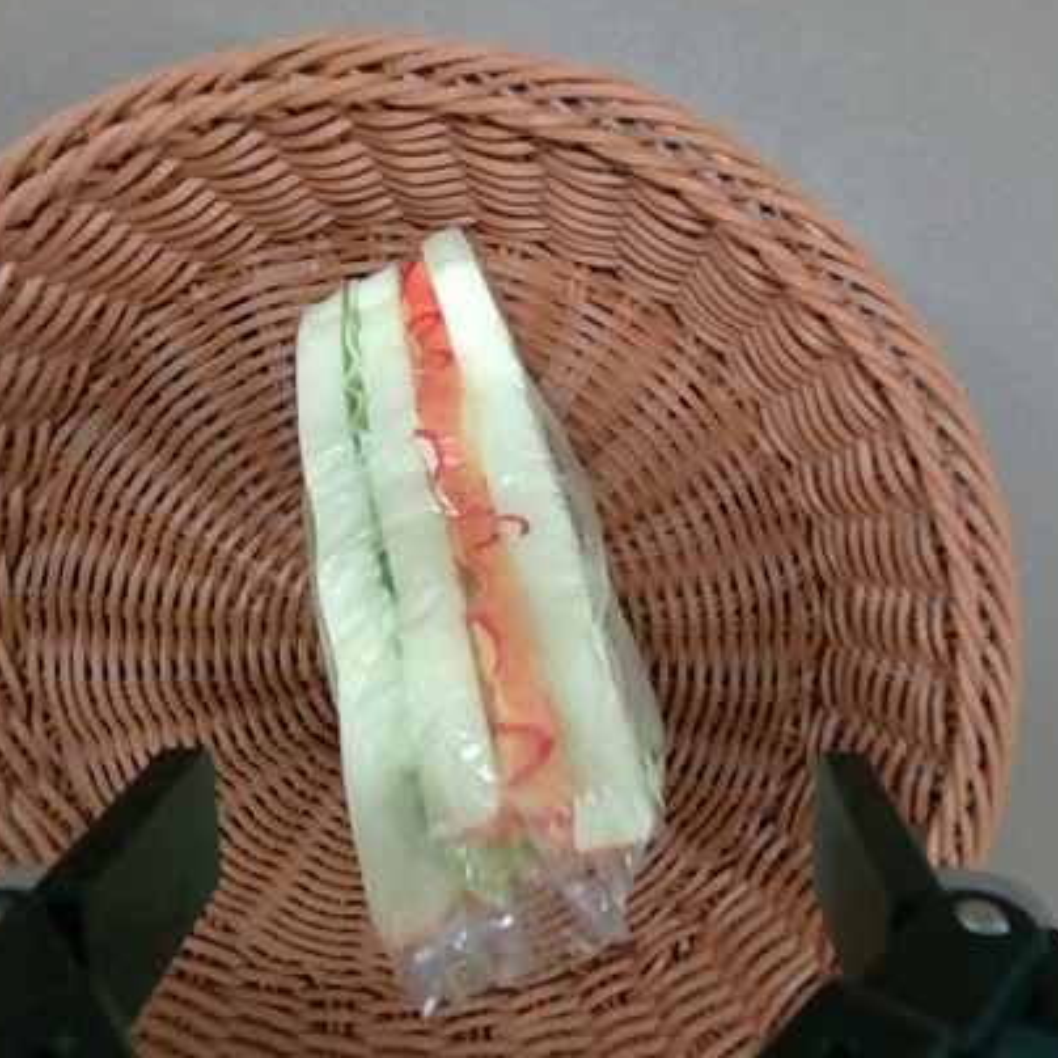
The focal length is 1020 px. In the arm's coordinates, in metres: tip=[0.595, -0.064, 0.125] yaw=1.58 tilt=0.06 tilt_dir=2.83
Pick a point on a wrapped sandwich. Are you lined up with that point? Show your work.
Wrapped sandwich: at (470, 614)
Going straight down, the gripper lands at: (524, 765)
Error right in the image ≈ -0.010 m
Error up in the image ≈ 0.020 m
Image right, in the arm's axes = (cos(yaw), sin(yaw)) = (cos(1.58), sin(1.58)) = (-0.009, 1.000)
Image up, in the arm's axes = (-sin(yaw), cos(yaw)) = (-1.000, -0.009)
Move = error right * image right + error up * image up = -0.010 * (-0.009, 1.000) + 0.020 * (-1.000, -0.009) = (-0.020, -0.010) m
Target = tip + move = (0.595, -0.064) + (-0.020, -0.010) = (0.575, -0.074) m
Length of the move = sqrt((-0.020)^2 + (-0.010)^2) = 0.022 m
Lined up (within 0.02 m)? 0.022 >= 0.02, so no
